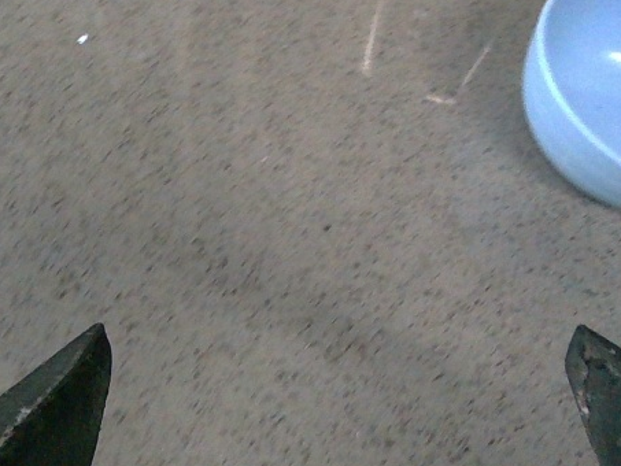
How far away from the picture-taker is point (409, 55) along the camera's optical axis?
309 mm

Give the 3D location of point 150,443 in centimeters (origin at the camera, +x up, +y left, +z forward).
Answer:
(-8.1, 6.1, 20.6)

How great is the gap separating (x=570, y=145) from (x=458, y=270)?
0.236ft

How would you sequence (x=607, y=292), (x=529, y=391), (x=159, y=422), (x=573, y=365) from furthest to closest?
(x=607, y=292) > (x=529, y=391) > (x=159, y=422) > (x=573, y=365)

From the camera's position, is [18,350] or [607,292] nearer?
[18,350]

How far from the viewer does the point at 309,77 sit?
294 mm

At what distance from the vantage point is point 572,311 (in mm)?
253

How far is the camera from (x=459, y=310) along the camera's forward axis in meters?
0.246

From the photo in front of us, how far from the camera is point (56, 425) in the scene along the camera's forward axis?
78 millimetres

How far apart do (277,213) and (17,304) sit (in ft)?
0.391

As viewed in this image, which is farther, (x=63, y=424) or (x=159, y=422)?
(x=159, y=422)

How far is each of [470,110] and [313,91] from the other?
85 millimetres

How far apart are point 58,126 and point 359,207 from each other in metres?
0.152

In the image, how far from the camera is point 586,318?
0.252 m

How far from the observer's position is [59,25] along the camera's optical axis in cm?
29.0

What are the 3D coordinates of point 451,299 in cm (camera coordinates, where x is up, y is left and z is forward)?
(-3.0, -6.3, 24.8)

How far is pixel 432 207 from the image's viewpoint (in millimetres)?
267

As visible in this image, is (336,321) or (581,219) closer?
(336,321)

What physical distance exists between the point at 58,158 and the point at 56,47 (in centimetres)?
7.1

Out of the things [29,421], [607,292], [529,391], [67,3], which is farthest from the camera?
[67,3]

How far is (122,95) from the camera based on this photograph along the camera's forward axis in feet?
0.900

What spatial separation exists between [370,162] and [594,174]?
0.099 metres

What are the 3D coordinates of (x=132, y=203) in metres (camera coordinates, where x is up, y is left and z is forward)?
(0.014, 0.082, 0.248)
